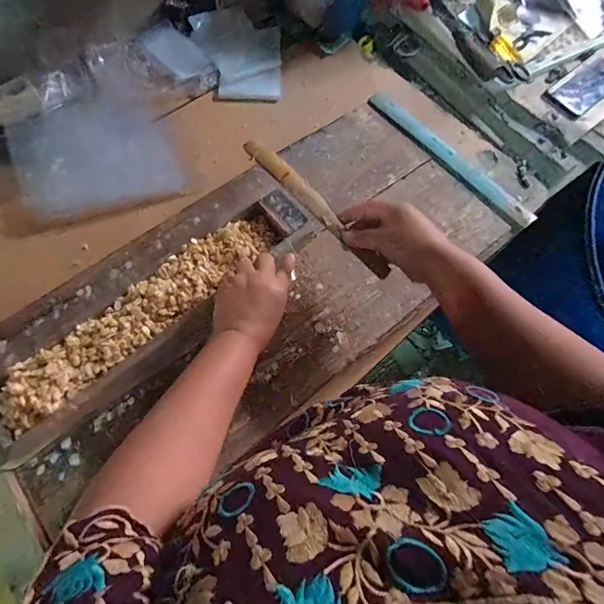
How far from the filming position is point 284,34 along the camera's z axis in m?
0.75

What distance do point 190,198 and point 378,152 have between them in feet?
0.99

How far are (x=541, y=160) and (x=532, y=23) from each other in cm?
30.8

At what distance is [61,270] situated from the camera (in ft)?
1.72

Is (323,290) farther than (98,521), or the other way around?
(323,290)

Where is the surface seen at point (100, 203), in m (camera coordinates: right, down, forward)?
(-0.317, -0.156, 0.587)

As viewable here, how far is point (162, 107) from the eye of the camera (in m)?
0.66

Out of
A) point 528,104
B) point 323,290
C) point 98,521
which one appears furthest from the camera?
point 528,104

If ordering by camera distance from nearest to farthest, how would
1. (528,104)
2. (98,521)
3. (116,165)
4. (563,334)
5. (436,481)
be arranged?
(436,481) → (98,521) → (563,334) → (116,165) → (528,104)

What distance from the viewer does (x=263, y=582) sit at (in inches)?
7.05

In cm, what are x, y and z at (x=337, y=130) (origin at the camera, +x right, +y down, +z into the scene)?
(5.6, -27.8, 62.6)

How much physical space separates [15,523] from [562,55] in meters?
1.10

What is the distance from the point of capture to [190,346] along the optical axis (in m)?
0.47

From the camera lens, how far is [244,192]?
0.54 metres

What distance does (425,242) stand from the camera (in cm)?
39.4

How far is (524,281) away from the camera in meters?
0.89

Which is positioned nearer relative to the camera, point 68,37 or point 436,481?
point 436,481

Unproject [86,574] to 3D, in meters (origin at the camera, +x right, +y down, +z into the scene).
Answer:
(-0.116, 0.146, 0.210)

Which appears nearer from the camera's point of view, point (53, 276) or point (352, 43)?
point (53, 276)

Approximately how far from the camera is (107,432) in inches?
16.82

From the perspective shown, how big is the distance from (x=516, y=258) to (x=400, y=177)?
16.80 inches

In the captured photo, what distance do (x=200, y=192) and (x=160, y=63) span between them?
30.2 cm

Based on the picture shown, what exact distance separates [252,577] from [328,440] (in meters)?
0.09
